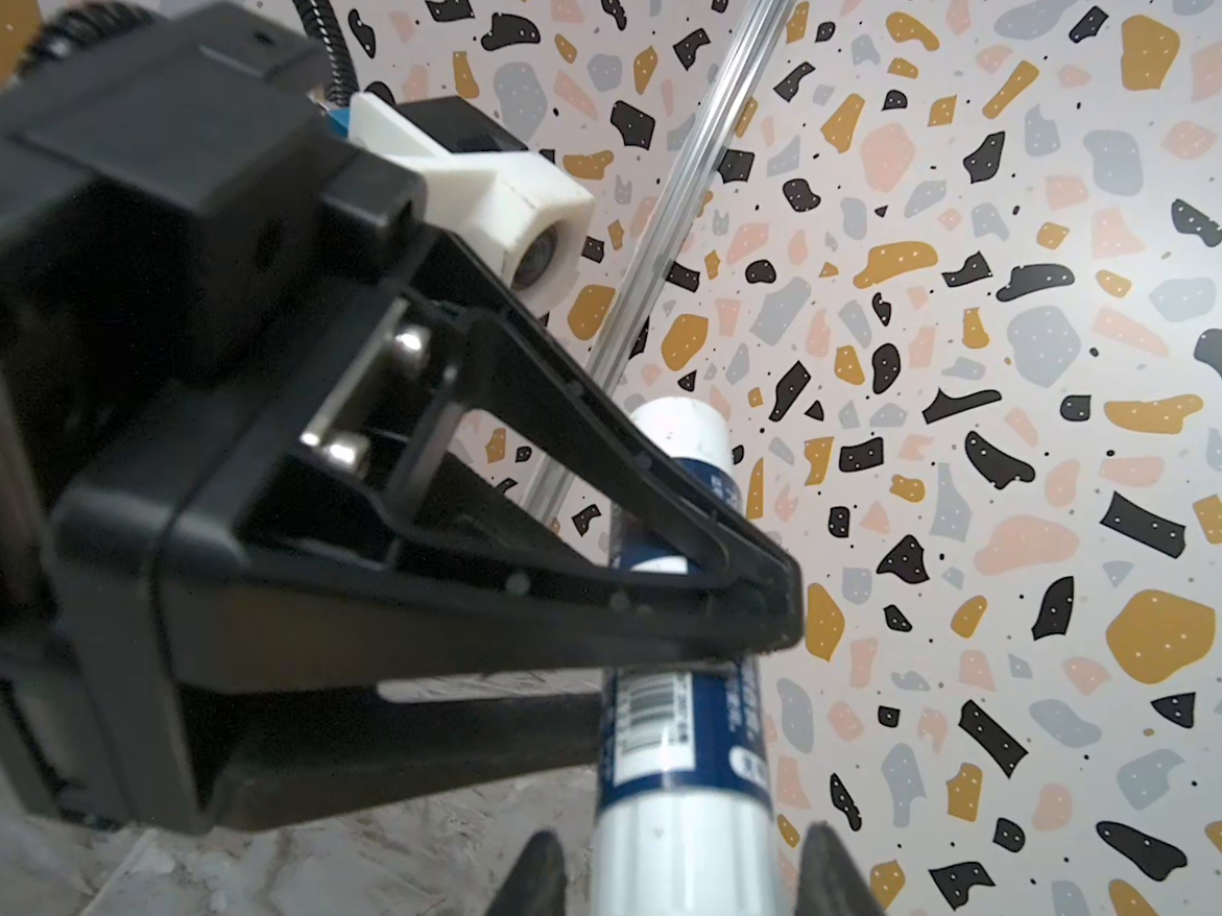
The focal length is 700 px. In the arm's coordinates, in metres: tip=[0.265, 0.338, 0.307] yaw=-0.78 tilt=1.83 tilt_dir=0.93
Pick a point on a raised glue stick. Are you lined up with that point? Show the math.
Raised glue stick: at (679, 742)
Going straight down, the gripper lands at: (674, 863)
Error right in the picture ~ -0.006 m
Error up in the picture ~ 0.004 m
Picture right, in the arm's axes = (cos(yaw), sin(yaw)) = (cos(-0.78), sin(-0.78)) = (0.711, -0.703)
Picture up, in the arm's axes = (-sin(yaw), cos(yaw)) = (0.703, 0.711)
Move = error right * picture right + error up * picture up = -0.006 * (0.711, -0.703) + 0.004 * (0.703, 0.711) = (-0.001, 0.007) m
Target = tip + move = (0.265, 0.338) + (-0.001, 0.007) = (0.264, 0.345) m
Distance to move = sqrt((-0.001)**2 + 0.007**2) = 0.007 m
Lined up (within 0.02 m)? 0.007 < 0.02, so yes
